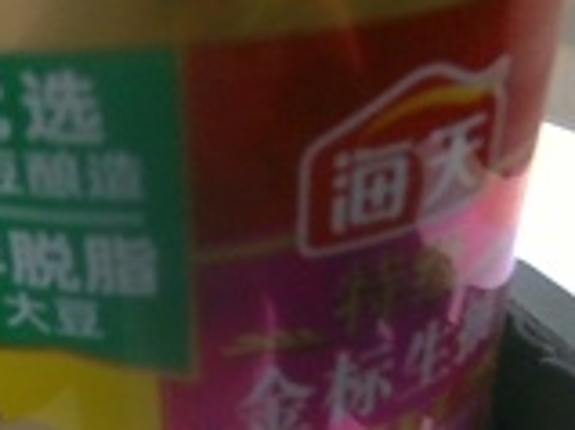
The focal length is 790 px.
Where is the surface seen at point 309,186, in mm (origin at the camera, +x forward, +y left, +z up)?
(44, -1, 2)

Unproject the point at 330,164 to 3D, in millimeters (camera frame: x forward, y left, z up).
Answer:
(44, -2, 3)

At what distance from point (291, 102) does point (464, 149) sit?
13 millimetres

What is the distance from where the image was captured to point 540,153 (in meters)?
0.39

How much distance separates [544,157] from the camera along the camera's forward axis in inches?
15.18

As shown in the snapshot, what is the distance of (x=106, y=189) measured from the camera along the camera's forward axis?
4.2 centimetres

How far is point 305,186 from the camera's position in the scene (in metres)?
0.04

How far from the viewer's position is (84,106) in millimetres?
40

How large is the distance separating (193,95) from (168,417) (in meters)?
0.02

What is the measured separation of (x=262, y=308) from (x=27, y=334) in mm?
14

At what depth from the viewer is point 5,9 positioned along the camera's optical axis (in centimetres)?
3.7

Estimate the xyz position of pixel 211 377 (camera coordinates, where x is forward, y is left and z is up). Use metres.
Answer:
(0.048, 0.005, -0.010)

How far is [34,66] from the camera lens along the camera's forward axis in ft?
0.13

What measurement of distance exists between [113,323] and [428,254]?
0.02m

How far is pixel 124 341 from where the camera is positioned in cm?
4.6

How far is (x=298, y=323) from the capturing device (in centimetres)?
4.8

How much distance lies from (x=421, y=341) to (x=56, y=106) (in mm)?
29
